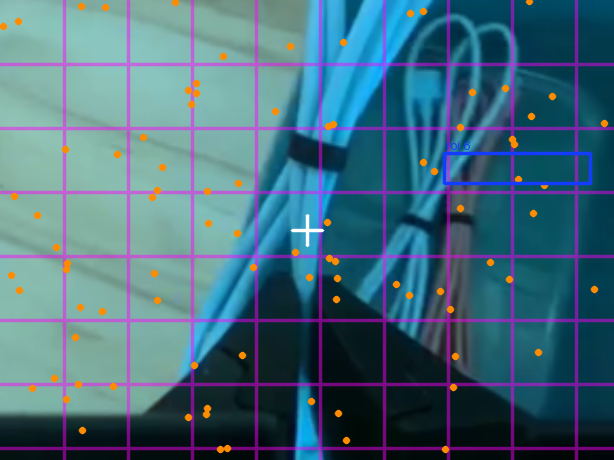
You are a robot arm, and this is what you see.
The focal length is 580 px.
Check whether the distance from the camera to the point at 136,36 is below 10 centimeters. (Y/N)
N
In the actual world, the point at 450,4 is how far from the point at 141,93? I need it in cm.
15.3
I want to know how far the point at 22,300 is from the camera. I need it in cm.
25.9
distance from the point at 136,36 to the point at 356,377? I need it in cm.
26.6
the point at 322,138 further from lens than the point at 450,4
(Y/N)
N
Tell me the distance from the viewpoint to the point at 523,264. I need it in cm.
26.6
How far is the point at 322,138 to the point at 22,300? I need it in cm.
21.5
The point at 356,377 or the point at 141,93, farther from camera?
point at 141,93
